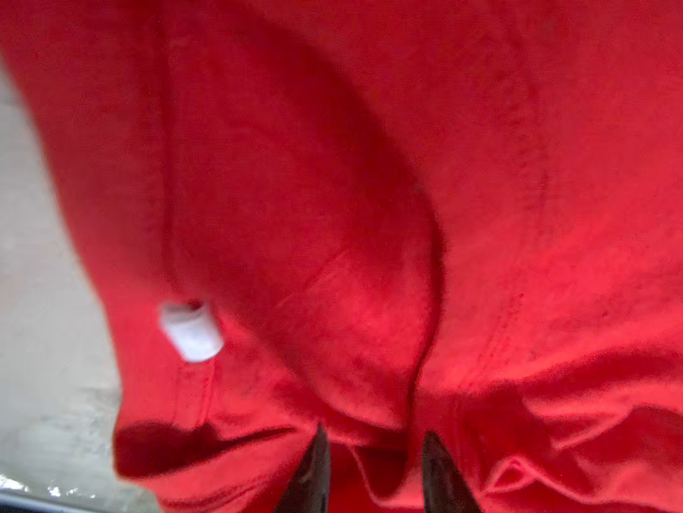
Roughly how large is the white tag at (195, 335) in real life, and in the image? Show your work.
Actual size ≈ 2.1 cm
Endpoints: (176, 302), (209, 359)
Size in pixels = √((209 - 176)² + (359 - 302)²) = 66 px
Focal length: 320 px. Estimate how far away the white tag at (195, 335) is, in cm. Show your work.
Depth = focal length × actual size / size in pixels = 320 × 2.1 / 66 = 10.2 cm
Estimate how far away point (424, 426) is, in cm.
11.9
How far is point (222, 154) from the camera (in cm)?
7.6
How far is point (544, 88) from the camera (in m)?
0.067
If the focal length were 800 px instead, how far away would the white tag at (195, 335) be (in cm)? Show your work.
Depth = focal length × actual size / size in pixels = 800 × 2.1 / 66 = 25.5 cm
